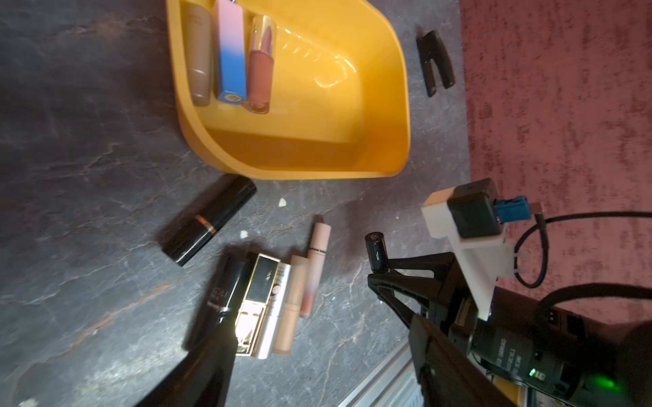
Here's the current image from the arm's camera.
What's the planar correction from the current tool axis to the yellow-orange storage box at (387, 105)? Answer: Approximately 82 mm to the right and 59 mm up.
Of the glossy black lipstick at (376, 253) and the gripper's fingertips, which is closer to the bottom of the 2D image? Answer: The gripper's fingertips are closer to the bottom edge than the glossy black lipstick at (376, 253).
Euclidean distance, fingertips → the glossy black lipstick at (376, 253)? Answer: That's about 155 mm.
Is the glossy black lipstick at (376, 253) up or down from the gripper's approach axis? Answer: To aim directly at the glossy black lipstick at (376, 253), the end effector must shift, in its own frame, down.
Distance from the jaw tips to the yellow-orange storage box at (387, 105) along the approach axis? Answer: 250 mm in the pointing direction.
